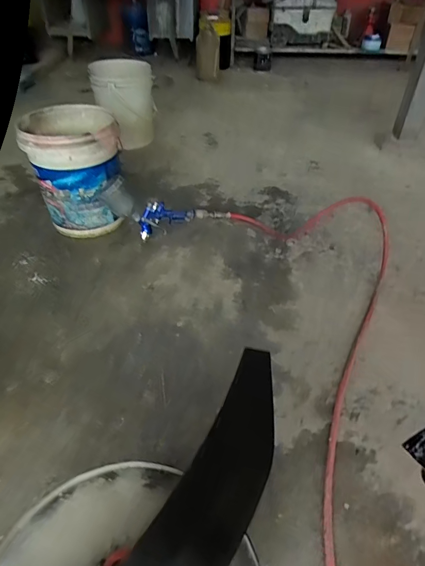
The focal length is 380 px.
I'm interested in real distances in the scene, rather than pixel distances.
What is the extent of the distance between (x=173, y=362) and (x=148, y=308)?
0.641 feet

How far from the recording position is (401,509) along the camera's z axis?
27.12 inches

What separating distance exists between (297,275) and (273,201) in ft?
1.409

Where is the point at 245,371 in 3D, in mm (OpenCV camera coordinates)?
(40, 108, 457)

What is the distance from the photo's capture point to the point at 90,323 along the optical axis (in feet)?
3.300

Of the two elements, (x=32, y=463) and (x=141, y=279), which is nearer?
(x=32, y=463)

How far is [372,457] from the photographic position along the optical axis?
75.9 cm

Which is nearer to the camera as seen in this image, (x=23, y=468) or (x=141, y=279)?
(x=23, y=468)

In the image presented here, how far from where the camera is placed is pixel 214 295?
3.567 feet

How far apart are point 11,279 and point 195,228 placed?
1.941 ft

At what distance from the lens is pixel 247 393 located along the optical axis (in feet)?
1.420

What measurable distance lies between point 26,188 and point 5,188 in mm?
105

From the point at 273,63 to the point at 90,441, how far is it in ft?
8.623

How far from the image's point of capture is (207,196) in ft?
4.886

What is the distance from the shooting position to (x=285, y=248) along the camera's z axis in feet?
4.082

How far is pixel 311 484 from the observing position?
71.7 cm

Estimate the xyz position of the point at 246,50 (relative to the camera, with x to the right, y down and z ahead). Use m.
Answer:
(0.225, -1.523, 2.460)

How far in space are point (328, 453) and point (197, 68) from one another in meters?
2.507

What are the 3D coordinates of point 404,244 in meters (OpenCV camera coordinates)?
(0.701, -0.142, 1.370)

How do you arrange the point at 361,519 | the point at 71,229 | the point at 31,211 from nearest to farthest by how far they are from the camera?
the point at 361,519
the point at 71,229
the point at 31,211

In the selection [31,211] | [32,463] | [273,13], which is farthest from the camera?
[273,13]

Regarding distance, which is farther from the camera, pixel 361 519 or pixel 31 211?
pixel 31 211

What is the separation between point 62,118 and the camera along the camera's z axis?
3.964ft
